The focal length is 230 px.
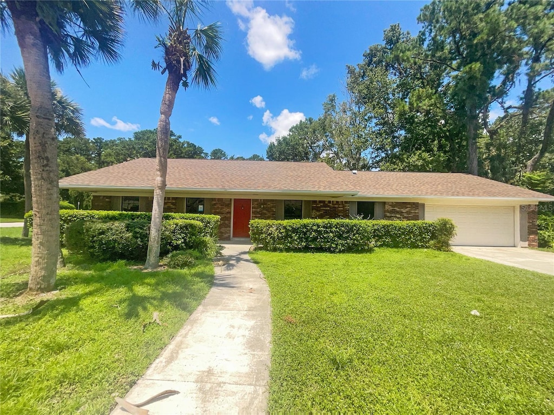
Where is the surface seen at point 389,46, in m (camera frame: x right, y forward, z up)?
(12.11, 24.62, 17.34)

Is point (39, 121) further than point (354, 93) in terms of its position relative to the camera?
No

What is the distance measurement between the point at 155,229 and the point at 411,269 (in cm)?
726

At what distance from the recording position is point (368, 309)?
12.8 feet

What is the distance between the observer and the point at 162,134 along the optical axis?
6.13 metres

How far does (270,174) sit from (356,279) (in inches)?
335

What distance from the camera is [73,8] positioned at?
4703 millimetres

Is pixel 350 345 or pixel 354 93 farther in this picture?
pixel 354 93

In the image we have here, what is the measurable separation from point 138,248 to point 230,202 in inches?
220

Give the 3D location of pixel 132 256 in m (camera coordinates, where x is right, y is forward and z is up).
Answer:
(-4.39, 6.98, -1.51)

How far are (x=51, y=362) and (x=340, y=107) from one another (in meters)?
26.3

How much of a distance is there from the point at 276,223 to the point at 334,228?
7.52 feet

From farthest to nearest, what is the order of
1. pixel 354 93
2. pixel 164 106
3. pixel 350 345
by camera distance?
pixel 354 93, pixel 164 106, pixel 350 345

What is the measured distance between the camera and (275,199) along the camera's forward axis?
464 inches

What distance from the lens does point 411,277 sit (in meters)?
5.91

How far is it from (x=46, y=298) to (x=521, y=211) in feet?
59.7

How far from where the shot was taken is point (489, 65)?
672 inches

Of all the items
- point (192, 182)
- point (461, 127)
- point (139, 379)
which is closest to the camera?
point (139, 379)

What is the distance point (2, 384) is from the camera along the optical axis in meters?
2.13

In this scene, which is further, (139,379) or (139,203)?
(139,203)

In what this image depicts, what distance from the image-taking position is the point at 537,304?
441cm

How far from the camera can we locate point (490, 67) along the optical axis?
17.1m

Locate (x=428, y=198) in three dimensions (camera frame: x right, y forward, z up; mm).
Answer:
(7638, 11586, 451)
